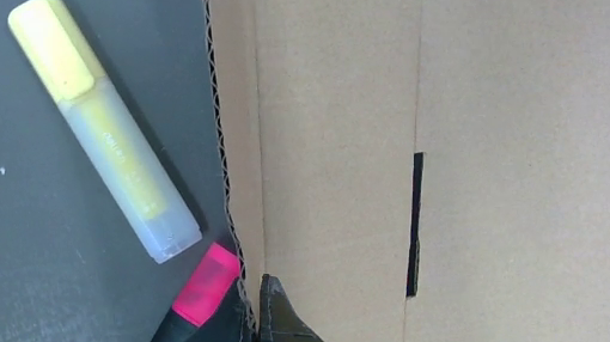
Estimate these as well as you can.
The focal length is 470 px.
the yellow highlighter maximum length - 114 millimetres
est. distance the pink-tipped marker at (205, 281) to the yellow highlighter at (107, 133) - 72 millimetres
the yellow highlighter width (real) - 24 millimetres
